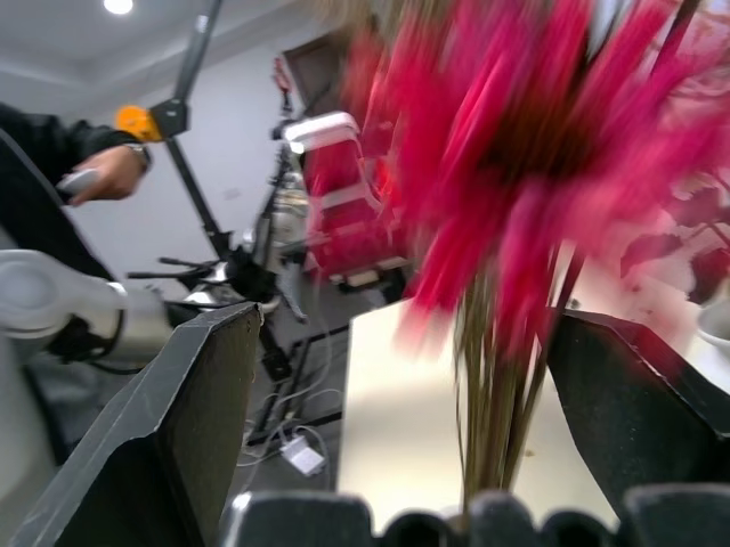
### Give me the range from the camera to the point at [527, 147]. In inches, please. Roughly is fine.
around 3 in

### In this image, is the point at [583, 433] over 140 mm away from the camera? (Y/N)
N

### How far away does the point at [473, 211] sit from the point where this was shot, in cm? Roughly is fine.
around 8 cm

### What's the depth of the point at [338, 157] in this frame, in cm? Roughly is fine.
around 29 cm

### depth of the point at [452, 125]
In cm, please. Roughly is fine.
around 8 cm

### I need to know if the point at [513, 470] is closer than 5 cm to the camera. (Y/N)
N

